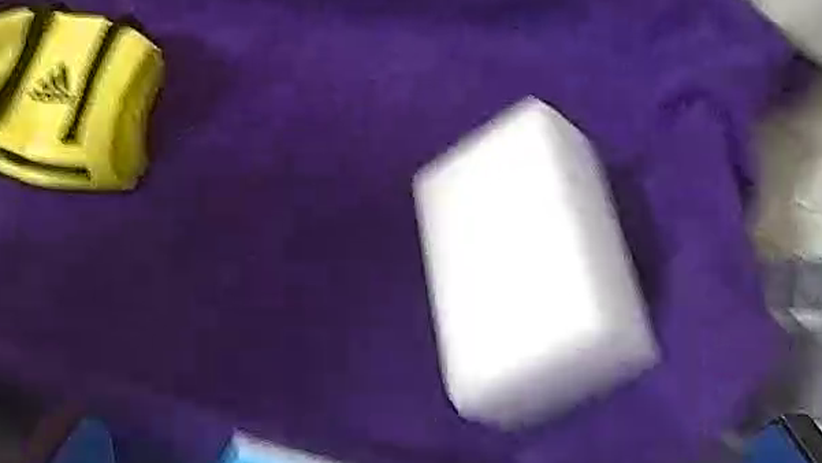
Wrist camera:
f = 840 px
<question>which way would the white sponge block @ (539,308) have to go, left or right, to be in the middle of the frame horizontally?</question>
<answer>left</answer>
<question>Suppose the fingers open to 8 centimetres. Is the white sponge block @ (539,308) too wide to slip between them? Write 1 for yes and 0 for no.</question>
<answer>0</answer>
